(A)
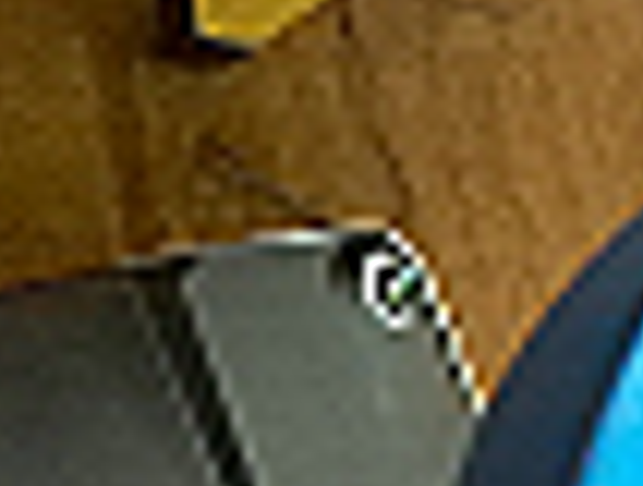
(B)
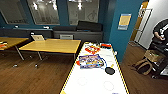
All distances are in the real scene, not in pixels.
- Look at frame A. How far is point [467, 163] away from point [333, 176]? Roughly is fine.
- Approximately 17 cm
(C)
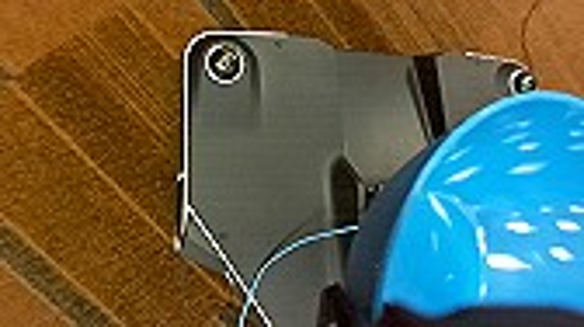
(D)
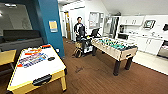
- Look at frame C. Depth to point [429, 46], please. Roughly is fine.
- Approximately 89 cm
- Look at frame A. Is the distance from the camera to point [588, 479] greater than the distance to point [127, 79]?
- No
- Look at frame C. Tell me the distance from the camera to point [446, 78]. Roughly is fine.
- Approximately 54 cm
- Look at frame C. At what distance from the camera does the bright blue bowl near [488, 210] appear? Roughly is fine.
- Approximately 18 cm
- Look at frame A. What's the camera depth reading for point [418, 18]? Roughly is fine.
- Approximately 126 cm
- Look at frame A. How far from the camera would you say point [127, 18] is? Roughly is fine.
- Approximately 113 cm
